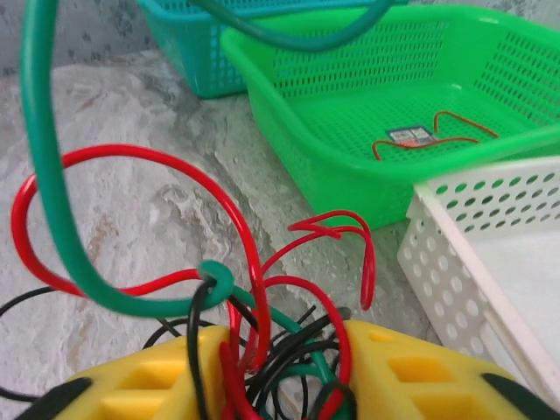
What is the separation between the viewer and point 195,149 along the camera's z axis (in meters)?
0.350

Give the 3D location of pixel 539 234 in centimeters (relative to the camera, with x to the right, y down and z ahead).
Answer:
(22.2, 2.0, 29.1)

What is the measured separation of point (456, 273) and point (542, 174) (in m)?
0.118

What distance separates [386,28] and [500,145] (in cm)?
26.0

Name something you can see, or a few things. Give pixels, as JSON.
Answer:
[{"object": "red cable", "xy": [468, 121]}]

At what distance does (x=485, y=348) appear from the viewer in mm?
175

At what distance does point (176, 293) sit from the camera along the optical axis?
236 mm

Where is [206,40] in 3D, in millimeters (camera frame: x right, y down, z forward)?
(-76, -173, 346)

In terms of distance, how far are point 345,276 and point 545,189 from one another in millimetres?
164

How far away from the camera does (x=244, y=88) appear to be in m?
0.424

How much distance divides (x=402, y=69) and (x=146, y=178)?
1.148 ft

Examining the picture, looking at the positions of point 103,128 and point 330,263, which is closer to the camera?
point 330,263

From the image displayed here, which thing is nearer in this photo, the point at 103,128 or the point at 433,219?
the point at 433,219

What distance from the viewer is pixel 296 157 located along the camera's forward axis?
0.891 feet

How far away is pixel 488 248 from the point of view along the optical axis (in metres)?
0.277

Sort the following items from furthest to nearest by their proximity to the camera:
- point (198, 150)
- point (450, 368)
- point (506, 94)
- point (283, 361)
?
point (506, 94) → point (198, 150) → point (283, 361) → point (450, 368)

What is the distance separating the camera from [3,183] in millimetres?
298

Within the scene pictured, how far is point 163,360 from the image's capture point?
0.071m
